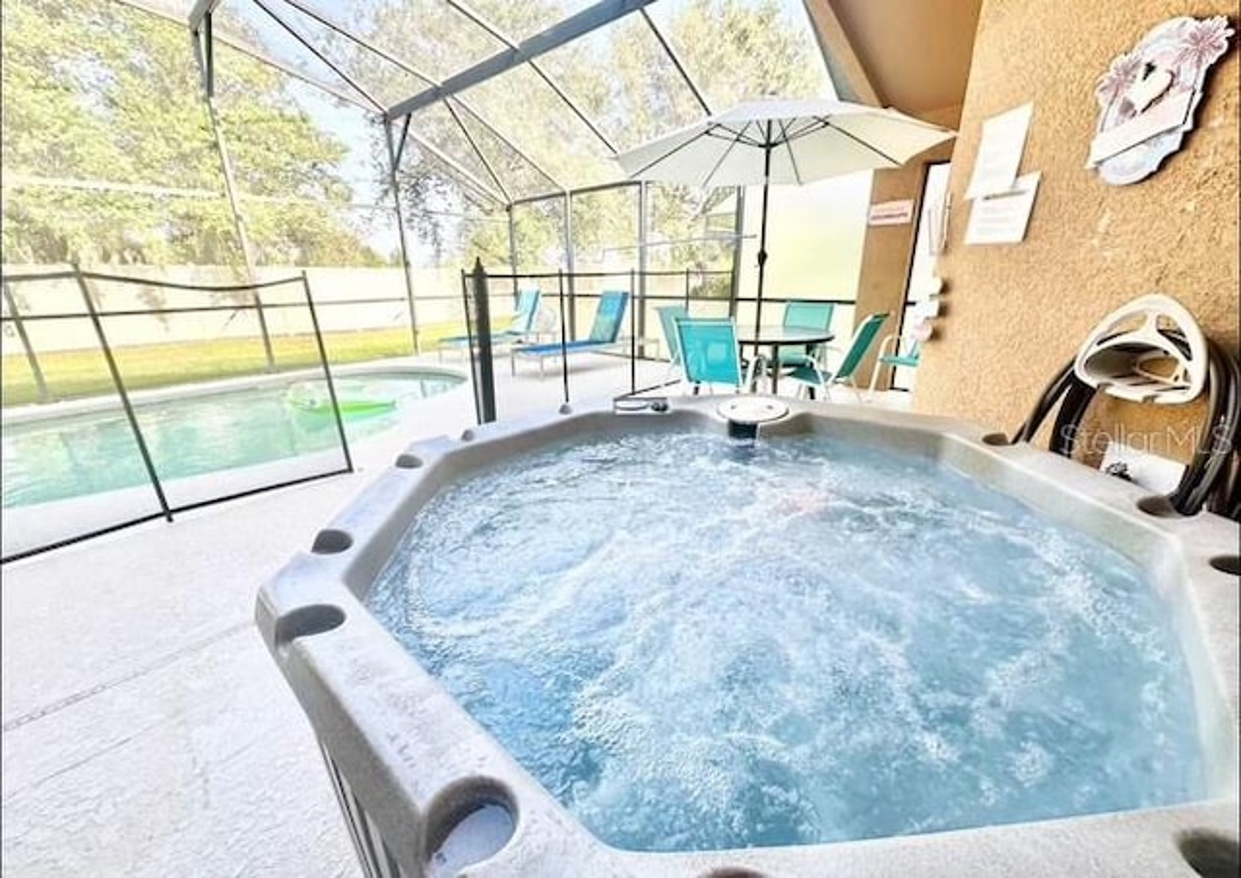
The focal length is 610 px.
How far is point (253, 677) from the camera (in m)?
2.471
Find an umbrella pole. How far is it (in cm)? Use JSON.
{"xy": [763, 227], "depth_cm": 479.5}
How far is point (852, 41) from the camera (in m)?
4.898
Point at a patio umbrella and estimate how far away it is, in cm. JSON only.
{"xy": [780, 150], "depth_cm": 482.3}
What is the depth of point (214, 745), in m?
2.219
